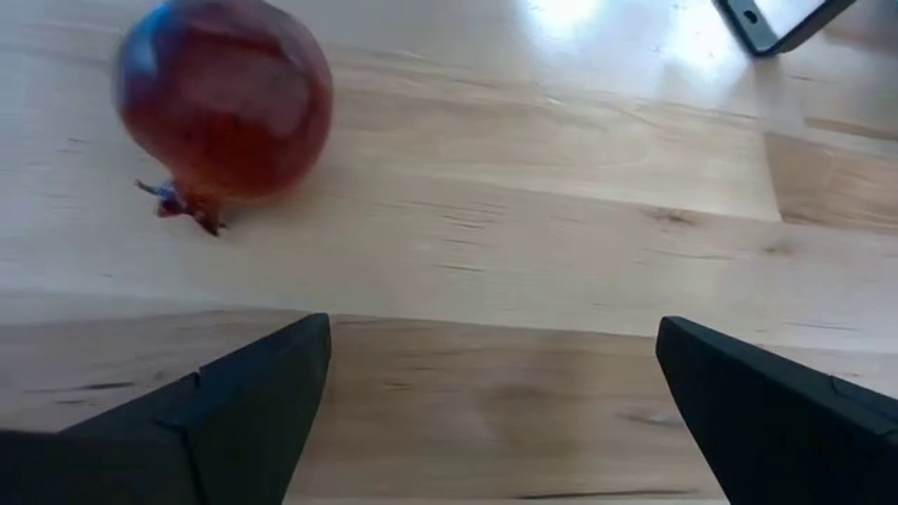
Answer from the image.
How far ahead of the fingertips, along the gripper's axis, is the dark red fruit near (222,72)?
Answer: Something like 0.006 m.
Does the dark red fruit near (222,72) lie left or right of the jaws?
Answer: I'm going with left.
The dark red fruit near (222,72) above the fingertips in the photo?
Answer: Yes.
